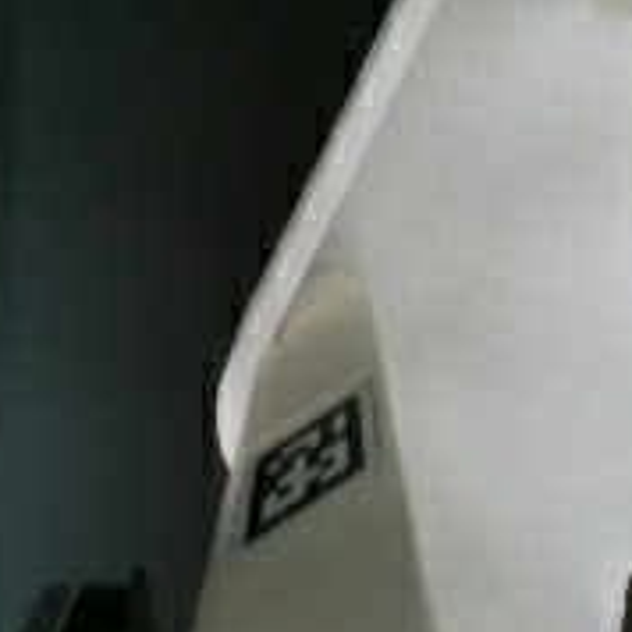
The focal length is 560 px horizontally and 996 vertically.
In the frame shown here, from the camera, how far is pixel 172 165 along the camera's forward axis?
0.171m

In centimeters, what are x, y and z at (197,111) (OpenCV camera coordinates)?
(-3.5, -3.4, 16.9)

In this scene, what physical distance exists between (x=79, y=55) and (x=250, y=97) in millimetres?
49

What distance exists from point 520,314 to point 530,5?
0.052 m

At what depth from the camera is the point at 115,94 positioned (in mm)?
169

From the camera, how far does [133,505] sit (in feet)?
0.609

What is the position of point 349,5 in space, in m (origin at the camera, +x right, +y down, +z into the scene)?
(0.010, -0.051, 0.163)

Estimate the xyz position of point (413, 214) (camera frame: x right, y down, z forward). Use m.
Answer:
(0.030, -0.017, 0.169)

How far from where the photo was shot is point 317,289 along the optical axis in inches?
6.64

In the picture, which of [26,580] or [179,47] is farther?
[26,580]

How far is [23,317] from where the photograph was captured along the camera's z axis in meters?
0.179

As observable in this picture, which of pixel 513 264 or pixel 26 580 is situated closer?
pixel 513 264

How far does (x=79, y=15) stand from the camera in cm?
16.6

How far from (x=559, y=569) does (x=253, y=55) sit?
0.136 metres

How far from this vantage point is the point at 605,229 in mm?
168

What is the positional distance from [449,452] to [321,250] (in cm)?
5.6

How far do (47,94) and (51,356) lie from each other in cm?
4.5

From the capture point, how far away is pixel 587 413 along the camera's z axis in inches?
6.92

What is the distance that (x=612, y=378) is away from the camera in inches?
6.84

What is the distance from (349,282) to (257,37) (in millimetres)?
48
